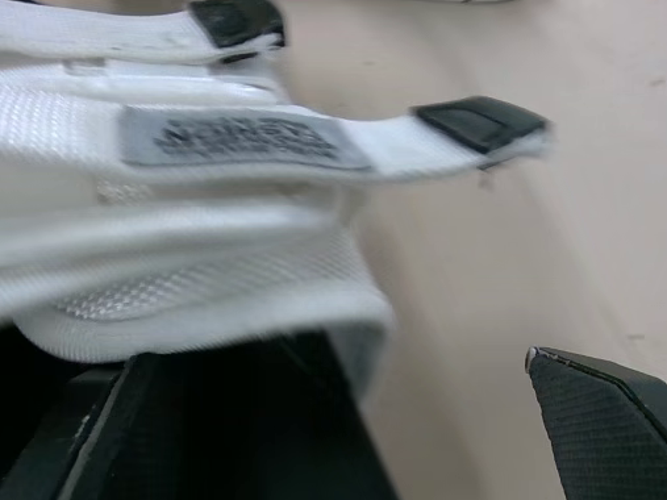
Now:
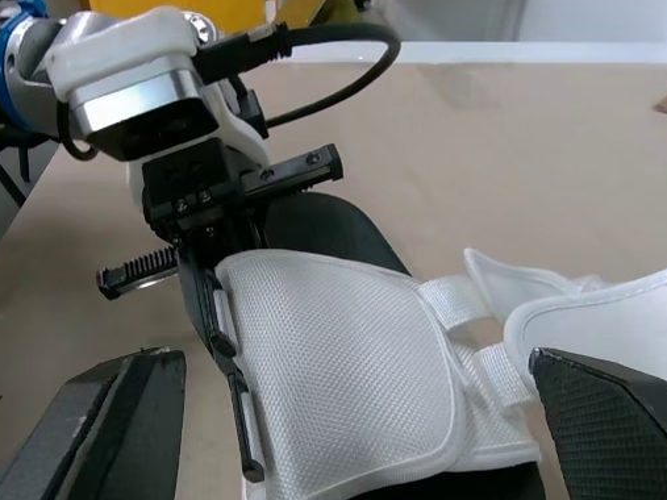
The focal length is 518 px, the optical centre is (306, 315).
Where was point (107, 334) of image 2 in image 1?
out of view
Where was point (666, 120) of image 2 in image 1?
out of view
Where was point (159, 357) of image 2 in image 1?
on the gripper
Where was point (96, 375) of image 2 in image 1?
on the gripper
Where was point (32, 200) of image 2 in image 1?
out of view
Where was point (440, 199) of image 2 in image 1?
out of view
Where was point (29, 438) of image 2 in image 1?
on the gripper
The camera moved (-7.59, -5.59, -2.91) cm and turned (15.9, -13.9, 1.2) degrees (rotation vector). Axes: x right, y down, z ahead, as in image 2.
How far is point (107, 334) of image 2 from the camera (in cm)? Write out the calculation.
In image 1: out of view, so can't triangulate
Depth by eye: about 25.2 cm
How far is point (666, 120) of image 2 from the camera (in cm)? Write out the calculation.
In image 1: out of view, so can't triangulate
Depth by eye: about 49.8 cm
